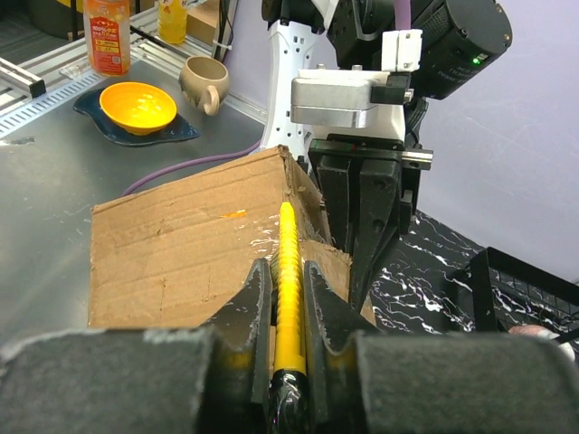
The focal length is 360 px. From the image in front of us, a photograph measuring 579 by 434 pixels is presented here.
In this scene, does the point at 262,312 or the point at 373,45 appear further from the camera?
the point at 373,45

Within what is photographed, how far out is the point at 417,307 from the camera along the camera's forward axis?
645mm

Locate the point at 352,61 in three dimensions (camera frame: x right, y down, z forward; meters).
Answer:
(0.051, -0.136, 0.302)

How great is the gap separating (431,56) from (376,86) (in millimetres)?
85

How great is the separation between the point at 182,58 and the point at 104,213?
0.708m

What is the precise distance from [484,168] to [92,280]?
0.771m

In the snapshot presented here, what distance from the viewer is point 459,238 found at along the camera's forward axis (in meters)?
0.812

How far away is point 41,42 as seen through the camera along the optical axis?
6.199ft

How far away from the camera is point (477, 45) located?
21.2cm

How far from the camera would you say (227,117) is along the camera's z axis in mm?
788

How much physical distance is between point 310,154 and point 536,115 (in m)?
0.639

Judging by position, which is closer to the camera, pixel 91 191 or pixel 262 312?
pixel 262 312

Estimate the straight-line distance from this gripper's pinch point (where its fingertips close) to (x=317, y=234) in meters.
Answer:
0.130

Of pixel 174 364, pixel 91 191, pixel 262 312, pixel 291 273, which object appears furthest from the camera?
pixel 91 191

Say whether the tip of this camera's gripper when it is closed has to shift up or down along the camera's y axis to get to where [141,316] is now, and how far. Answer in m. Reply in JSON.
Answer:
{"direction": "down", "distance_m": 0.046}

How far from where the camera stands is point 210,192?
25.4 centimetres

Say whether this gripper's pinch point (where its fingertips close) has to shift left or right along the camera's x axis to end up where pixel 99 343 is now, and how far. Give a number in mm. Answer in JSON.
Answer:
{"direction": "left", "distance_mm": 17}

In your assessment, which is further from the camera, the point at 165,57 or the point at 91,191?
the point at 165,57

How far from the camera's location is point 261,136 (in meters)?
0.787

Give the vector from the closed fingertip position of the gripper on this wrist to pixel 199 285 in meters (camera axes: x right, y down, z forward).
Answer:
(-0.060, 0.023, 0.083)

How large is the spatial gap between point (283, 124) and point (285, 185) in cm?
29.8

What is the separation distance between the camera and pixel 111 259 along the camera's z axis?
268 mm

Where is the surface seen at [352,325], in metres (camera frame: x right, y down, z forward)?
(0.013, 0.024, 0.080)

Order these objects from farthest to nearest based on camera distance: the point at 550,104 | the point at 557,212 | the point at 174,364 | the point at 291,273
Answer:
the point at 557,212
the point at 550,104
the point at 291,273
the point at 174,364

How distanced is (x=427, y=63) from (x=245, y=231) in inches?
6.45

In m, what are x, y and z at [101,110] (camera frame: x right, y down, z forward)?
(-0.335, -0.193, 0.615)

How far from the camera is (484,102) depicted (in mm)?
680
